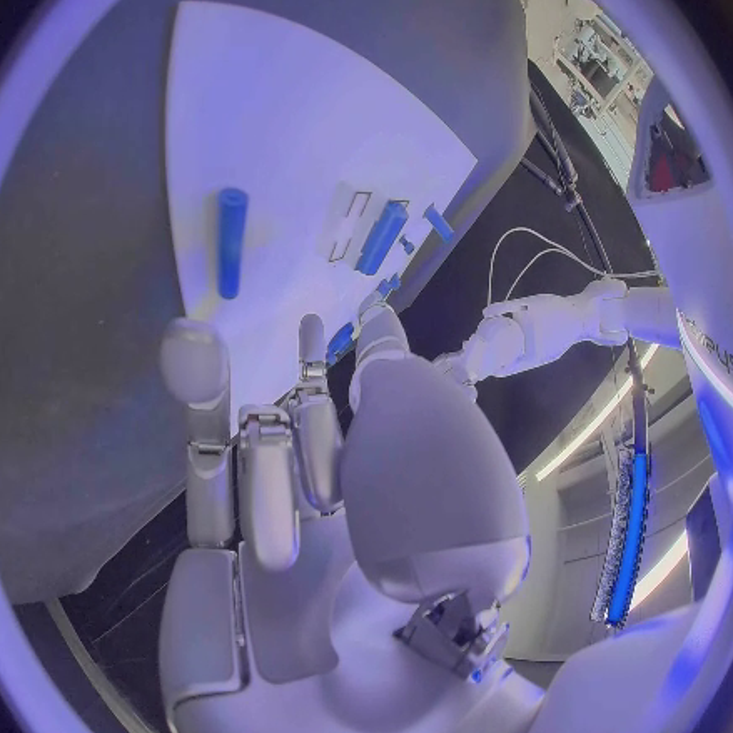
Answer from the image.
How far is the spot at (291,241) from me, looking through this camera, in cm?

~14.0 cm

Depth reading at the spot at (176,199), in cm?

~6.2 cm

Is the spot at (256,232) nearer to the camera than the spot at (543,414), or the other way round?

The spot at (256,232)

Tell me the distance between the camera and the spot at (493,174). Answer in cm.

~40.3 cm

